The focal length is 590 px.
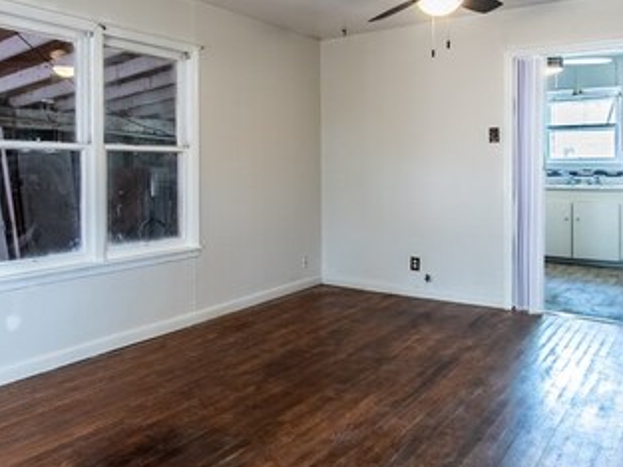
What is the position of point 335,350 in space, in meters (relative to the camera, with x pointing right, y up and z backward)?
(0.14, -0.81, -4.22)

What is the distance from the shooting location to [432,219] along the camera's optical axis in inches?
228

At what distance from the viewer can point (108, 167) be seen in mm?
4063

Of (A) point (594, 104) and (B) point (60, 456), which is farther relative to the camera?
(A) point (594, 104)

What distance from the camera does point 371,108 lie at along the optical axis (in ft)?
19.7

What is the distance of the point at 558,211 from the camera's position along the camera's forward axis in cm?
791

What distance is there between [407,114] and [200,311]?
2745 mm

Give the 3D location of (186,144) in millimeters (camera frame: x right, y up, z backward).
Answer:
(-1023, 725, -4646)

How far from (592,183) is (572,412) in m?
5.20

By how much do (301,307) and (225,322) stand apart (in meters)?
0.83

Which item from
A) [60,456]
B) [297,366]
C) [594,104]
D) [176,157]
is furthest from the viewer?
[594,104]

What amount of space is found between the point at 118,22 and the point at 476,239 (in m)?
3.60

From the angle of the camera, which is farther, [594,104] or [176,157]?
[594,104]

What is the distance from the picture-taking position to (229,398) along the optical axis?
3.34 metres

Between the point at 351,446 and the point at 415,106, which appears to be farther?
the point at 415,106

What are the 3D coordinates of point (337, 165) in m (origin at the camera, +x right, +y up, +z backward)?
(0.25, 0.73, -6.30)

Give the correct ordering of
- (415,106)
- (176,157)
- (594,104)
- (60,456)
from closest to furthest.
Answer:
(60,456) < (176,157) < (415,106) < (594,104)

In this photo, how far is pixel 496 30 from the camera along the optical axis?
5.27 m

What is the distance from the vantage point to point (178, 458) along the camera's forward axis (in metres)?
2.66

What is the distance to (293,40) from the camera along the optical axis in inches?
229

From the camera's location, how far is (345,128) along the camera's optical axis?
6201 mm

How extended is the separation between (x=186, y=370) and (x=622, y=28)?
13.7ft

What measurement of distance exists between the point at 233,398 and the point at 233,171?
92.2 inches
